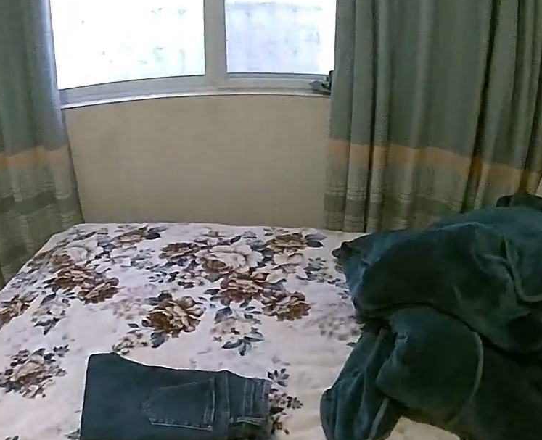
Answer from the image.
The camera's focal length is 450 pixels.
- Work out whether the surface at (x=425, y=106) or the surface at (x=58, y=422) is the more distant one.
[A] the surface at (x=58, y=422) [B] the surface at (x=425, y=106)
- B
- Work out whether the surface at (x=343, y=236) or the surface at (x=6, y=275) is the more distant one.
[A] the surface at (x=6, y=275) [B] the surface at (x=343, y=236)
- A
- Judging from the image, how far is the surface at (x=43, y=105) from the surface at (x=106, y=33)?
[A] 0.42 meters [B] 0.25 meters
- A
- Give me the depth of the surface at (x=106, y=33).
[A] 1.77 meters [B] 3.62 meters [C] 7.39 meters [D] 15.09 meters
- A
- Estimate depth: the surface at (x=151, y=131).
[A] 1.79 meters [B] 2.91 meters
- A
